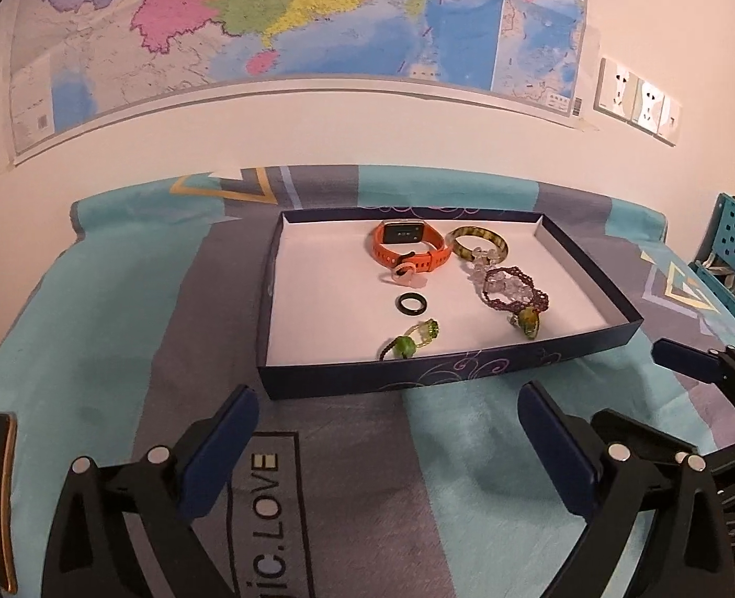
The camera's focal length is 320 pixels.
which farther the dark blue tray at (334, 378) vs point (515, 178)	point (515, 178)
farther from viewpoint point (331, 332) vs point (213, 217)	point (213, 217)
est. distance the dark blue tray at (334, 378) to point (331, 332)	5.5 cm
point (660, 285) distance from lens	29.2 cm
